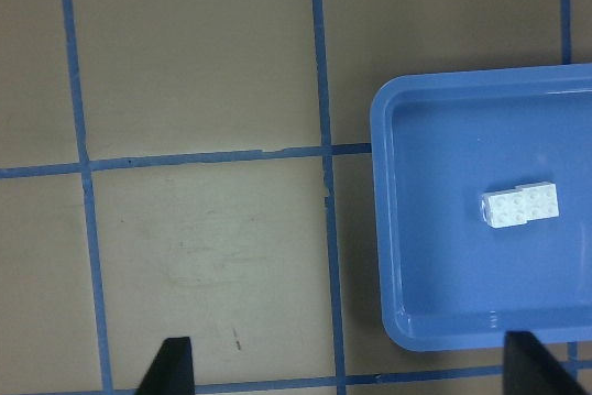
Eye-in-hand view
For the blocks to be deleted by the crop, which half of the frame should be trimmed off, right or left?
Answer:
Right.
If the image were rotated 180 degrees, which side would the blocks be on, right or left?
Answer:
Left.
